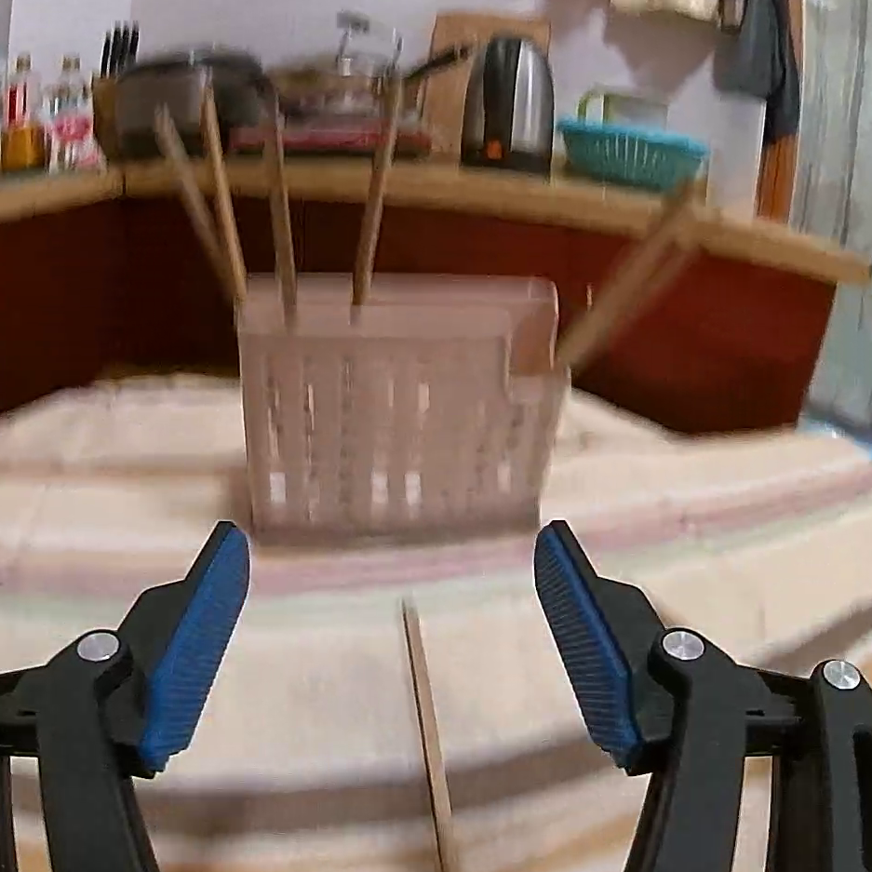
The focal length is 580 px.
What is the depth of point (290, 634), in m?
0.274
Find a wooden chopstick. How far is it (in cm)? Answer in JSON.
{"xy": [441, 808], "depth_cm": 18.6}
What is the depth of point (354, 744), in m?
0.217
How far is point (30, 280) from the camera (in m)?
0.720
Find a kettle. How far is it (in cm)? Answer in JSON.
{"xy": [509, 94], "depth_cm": 75.5}
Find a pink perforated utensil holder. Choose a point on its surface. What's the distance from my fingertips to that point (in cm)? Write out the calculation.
Where the fingertips would meet: at (392, 541), depth ≈ 13.1 cm
Pink perforated utensil holder: at (400, 413), depth ≈ 30.0 cm
Forward = object depth − fingertip depth = 30.0 − 13.1 = 16.9 cm
Right of the fingertips ≈ 0.4 cm
Down from the fingertips ≈ -2.3 cm
Distance = √(forward² + right² + down²) = √(16.9² + 0.4² + (-2.3)²) = 17.1 cm
